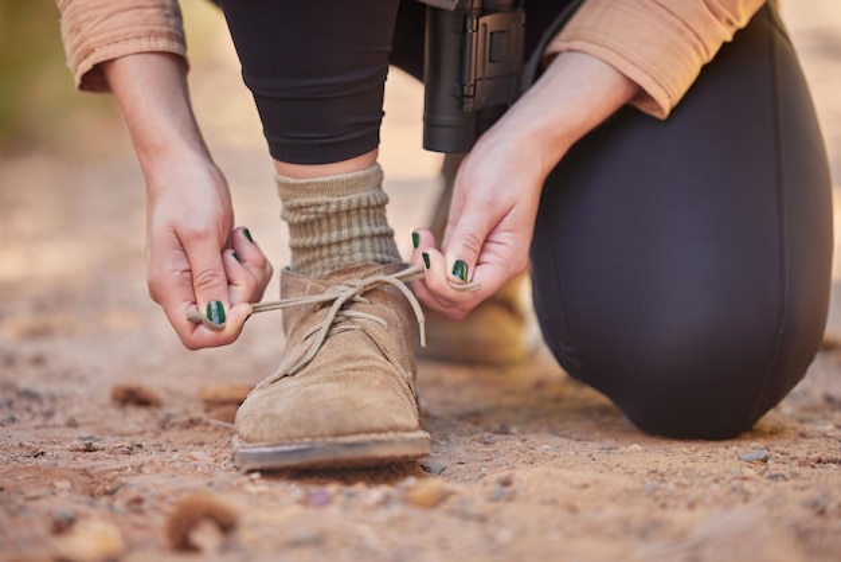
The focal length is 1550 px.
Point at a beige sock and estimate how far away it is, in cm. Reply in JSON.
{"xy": [337, 221], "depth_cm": 93.9}
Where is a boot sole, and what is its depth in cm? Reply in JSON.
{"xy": [333, 452], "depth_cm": 82.0}
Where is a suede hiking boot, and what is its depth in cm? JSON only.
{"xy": [339, 377], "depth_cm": 86.6}
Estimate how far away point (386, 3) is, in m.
0.918
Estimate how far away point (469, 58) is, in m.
0.986
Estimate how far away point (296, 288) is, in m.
0.948
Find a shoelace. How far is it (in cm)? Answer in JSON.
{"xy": [337, 311], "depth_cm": 91.7}
